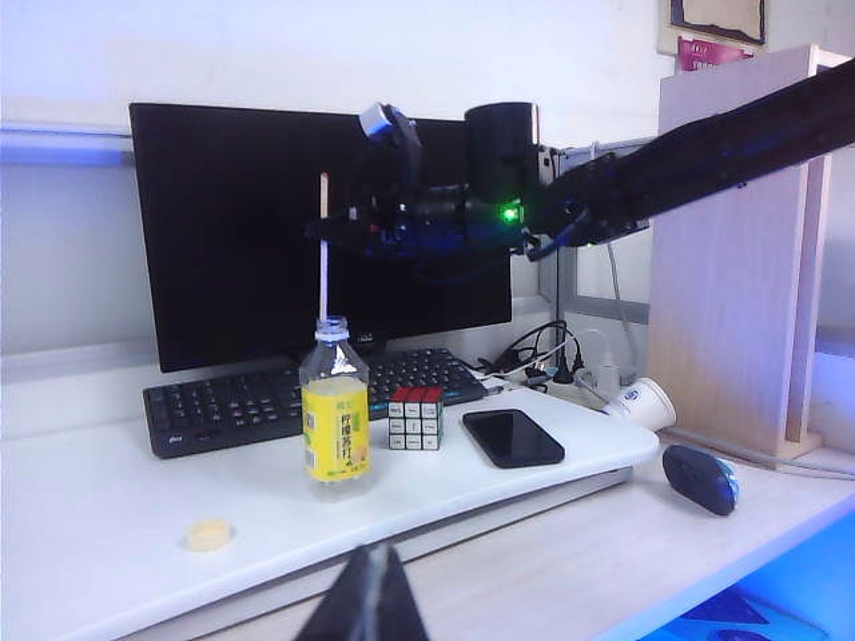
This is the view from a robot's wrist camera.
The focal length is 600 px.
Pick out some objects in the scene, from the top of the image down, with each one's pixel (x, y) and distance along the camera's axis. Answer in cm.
1. pink packet: [692, 54], 144.8 cm
2. black monitor: [227, 196], 78.9 cm
3. white power adapter: [607, 374], 102.7 cm
4. plastic bottle: [334, 382], 57.2 cm
5. white paper cup: [644, 402], 83.3 cm
6. black keyboard: [251, 407], 78.4 cm
7. rubik's cube: [414, 413], 70.1 cm
8. black smartphone: [509, 438], 71.3 cm
9. black computer mouse: [699, 476], 67.2 cm

